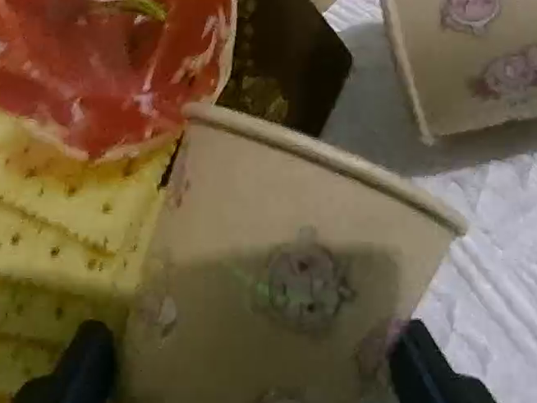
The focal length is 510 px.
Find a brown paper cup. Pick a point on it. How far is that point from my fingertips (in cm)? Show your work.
Where the fingertips would meet: pixel (248, 329), depth ≈ 13.1 cm
Brown paper cup: pixel (289, 261), depth ≈ 9.0 cm
Ahead = object depth − fingertip depth = 9.0 − 13.1 = -4.1 cm
Right of the fingertips ≈ 0.7 cm
Down from the fingertips ≈ -2.3 cm
Total distance = √(ahead² + right² + down²) = √((-4.1)² + 0.7² + (-2.3)²) = 4.8 cm
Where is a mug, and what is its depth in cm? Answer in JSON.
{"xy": [526, 2], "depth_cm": 9.8}
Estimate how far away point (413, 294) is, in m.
0.098
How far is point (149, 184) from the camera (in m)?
0.143
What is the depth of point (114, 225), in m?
0.138
